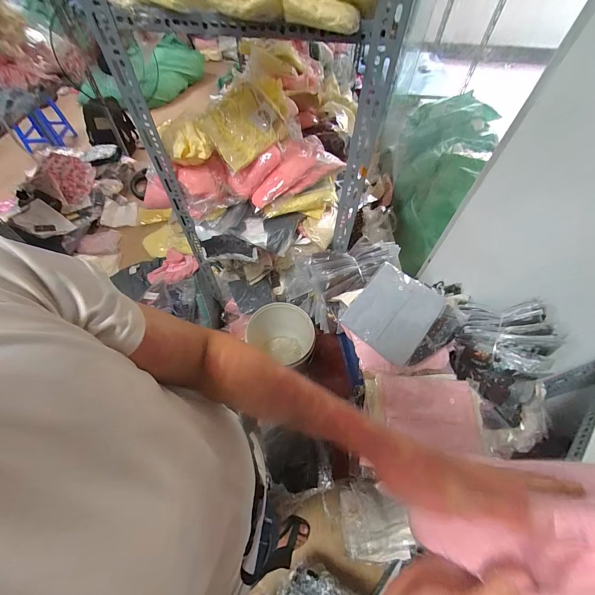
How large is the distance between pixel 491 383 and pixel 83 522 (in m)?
1.088

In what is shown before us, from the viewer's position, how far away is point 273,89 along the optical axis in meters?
0.855

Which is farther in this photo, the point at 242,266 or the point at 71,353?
the point at 242,266

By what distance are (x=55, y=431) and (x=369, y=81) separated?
30.41 inches

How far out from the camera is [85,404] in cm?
20.1

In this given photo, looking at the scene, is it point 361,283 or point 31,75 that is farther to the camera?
point 31,75

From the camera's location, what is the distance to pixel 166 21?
0.558m

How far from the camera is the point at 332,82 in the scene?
129.2 centimetres

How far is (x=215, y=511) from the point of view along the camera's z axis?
27.8cm

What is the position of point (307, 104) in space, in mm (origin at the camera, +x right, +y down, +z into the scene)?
(40, -783, 1144)

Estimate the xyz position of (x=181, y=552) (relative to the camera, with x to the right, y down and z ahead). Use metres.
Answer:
(-0.090, 0.197, 0.224)

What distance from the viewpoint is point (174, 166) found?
0.838 meters

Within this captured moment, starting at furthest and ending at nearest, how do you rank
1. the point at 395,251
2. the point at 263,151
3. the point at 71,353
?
the point at 395,251
the point at 263,151
the point at 71,353

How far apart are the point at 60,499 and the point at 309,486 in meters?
1.106

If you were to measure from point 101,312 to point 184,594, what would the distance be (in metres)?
0.222

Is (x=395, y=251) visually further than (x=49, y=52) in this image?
No

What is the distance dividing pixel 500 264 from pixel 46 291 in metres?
1.458

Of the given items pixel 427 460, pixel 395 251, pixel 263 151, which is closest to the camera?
pixel 427 460

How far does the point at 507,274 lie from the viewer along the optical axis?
47.92 inches

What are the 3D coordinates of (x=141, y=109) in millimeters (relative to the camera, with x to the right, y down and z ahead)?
(-395, -478, 709)

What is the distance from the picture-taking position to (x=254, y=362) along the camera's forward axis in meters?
0.357

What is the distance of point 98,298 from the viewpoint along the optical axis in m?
0.245

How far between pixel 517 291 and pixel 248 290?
1.215 metres
